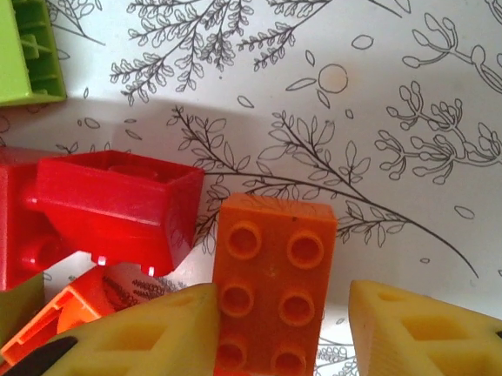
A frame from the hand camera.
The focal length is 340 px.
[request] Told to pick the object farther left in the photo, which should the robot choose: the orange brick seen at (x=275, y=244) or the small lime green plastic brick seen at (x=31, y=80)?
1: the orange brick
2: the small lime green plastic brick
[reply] 2
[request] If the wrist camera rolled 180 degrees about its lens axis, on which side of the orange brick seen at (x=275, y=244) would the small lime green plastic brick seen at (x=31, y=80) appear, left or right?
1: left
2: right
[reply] 2
